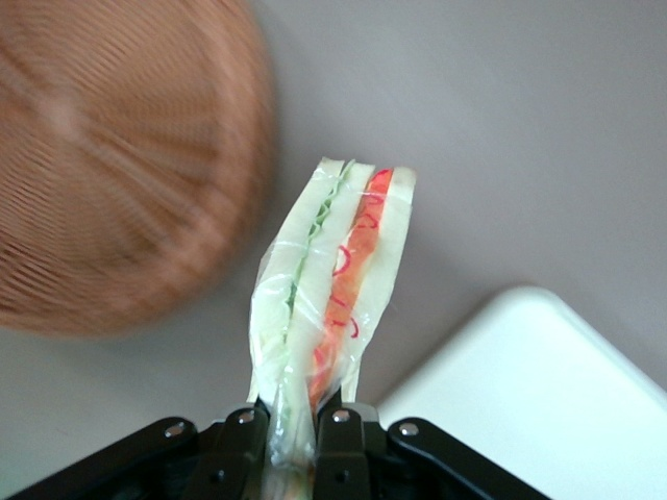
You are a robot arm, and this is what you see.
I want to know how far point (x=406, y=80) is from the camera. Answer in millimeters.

about 265 millimeters

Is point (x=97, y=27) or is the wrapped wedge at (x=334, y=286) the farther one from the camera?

point (x=97, y=27)

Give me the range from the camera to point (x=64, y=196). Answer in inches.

about 11.5 inches

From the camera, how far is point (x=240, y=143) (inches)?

about 10.2 inches

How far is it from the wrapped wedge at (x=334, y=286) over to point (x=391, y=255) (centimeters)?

about 2.7 centimeters

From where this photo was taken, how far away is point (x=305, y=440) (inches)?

about 4.6 inches

